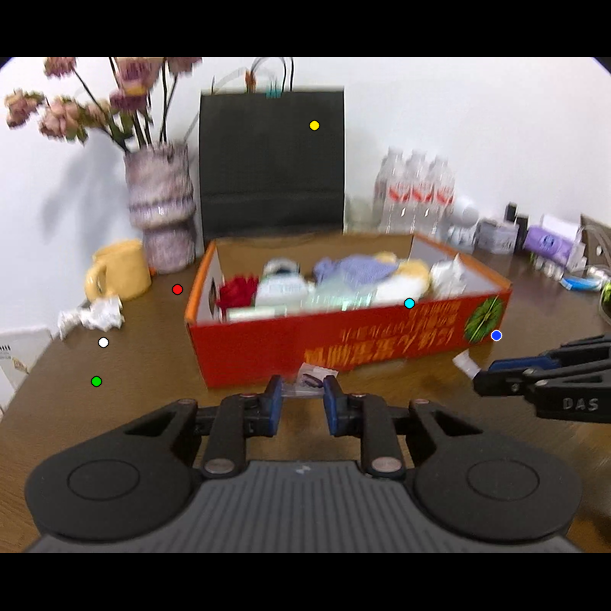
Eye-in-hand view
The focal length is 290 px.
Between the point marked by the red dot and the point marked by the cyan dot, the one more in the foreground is the point marked by the cyan dot.
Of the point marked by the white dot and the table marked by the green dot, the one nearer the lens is the table marked by the green dot.
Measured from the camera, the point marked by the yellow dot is 0.422 meters away.
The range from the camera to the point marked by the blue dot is 0.310 meters.
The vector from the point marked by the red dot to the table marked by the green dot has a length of 0.229 meters.
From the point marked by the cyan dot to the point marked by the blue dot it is 0.182 meters.
